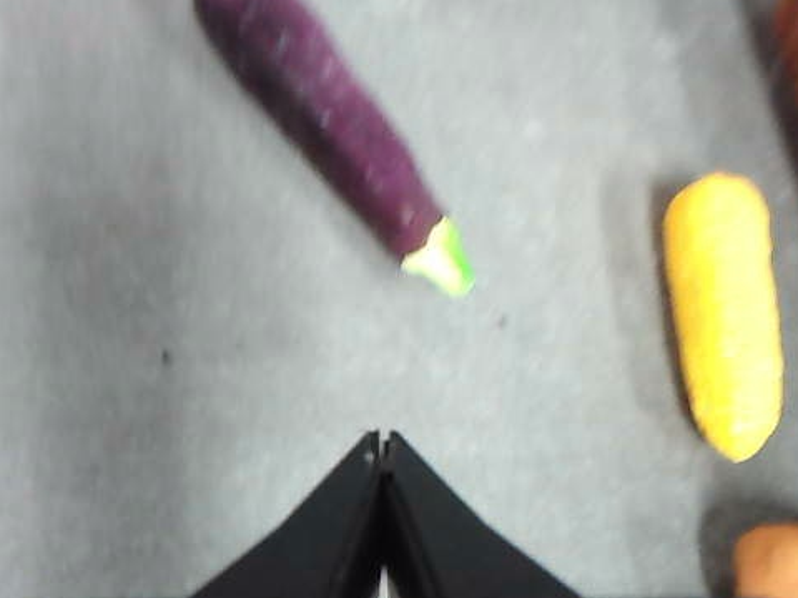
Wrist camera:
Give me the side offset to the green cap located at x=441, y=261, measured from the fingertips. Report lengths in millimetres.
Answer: Around 24 millimetres to the right.
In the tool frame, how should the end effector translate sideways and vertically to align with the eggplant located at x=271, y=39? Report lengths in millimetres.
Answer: Go 44 millimetres to the left and 66 millimetres up.
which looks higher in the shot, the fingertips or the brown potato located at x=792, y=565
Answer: In the shot, the fingertips appear higher than the brown potato located at x=792, y=565.
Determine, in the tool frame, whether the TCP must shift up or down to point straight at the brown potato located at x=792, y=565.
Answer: Shift down.
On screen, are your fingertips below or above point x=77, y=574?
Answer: In the photo, the fingertips are above point x=77, y=574.
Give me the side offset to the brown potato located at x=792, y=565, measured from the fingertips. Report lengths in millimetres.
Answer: Around 162 millimetres to the right.
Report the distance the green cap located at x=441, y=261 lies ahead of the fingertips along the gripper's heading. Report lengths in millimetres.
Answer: It's 178 millimetres.
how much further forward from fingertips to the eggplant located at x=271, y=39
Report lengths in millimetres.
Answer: Approximately 208 millimetres.
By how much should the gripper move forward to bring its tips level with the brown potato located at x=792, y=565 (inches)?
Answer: About 5.1 inches.
